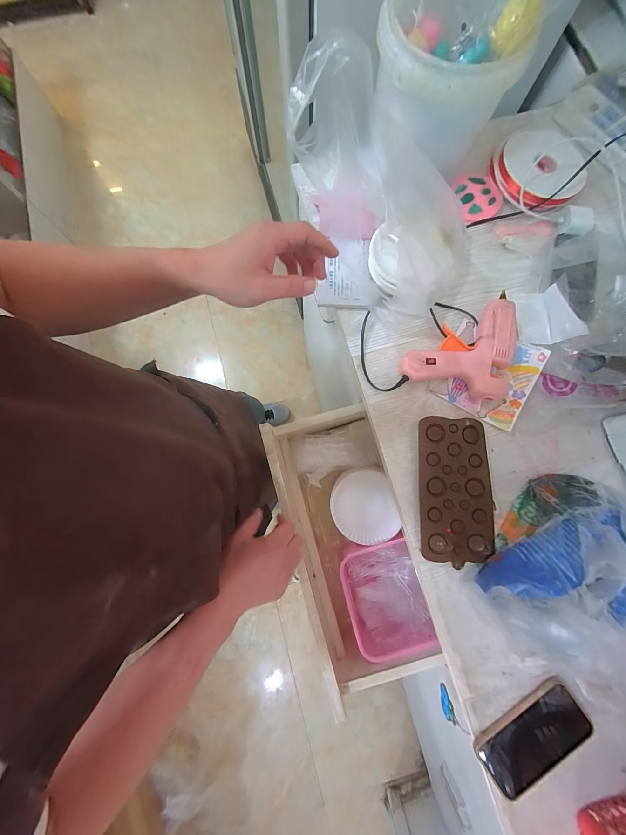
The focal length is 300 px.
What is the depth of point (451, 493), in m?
0.436
